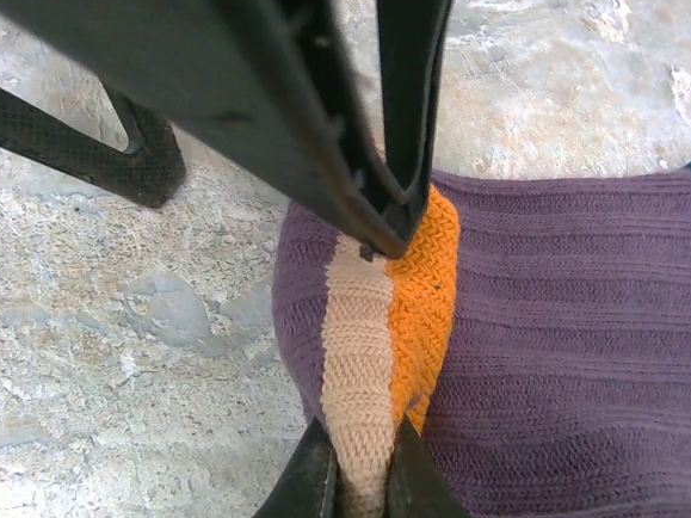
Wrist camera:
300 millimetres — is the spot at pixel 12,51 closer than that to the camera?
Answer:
Yes.
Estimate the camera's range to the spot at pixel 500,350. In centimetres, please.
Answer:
Approx. 11 centimetres.
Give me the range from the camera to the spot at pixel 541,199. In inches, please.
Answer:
Approx. 5 inches.
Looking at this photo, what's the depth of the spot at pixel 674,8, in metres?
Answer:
Approx. 0.18 metres.
